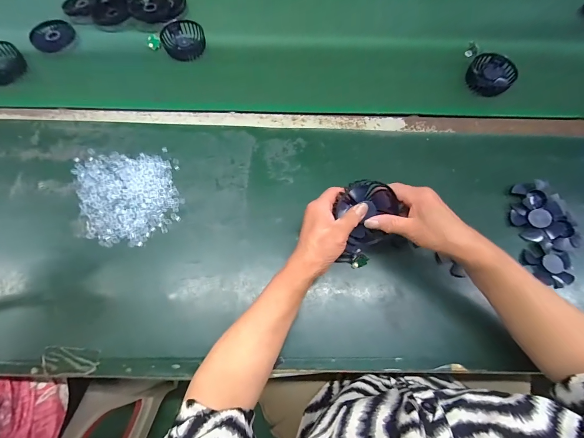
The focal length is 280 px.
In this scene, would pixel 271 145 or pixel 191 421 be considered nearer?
pixel 191 421

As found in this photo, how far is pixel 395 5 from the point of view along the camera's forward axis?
113.7 centimetres

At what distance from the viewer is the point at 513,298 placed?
1.060ft

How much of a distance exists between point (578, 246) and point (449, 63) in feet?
1.668

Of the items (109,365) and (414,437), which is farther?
(109,365)

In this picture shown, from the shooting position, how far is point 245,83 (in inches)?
39.64

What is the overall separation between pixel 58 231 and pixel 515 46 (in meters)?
1.354

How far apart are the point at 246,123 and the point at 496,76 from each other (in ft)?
1.735

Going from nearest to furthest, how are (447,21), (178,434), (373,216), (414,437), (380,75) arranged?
(414,437) < (178,434) < (373,216) < (380,75) < (447,21)

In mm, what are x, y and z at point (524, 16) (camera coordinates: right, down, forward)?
(706, -614, 855)

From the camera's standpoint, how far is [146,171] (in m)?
0.476

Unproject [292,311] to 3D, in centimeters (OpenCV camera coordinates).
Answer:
(0.1, 11.5, 35.0)

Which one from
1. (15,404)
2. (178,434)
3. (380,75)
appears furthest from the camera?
(380,75)

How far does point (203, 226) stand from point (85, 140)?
0.907ft

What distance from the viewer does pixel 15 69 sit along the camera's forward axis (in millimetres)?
563

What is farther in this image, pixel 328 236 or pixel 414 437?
pixel 328 236

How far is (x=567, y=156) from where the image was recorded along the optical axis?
0.529 meters

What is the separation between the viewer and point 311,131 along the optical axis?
0.523 metres

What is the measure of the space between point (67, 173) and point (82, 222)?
4.00 inches

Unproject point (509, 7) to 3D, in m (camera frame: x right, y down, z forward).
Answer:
(0.682, -0.662, 0.882)

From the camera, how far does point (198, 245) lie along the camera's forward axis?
44.8 centimetres

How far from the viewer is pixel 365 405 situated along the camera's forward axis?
0.967 feet

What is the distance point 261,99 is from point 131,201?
2.458 ft
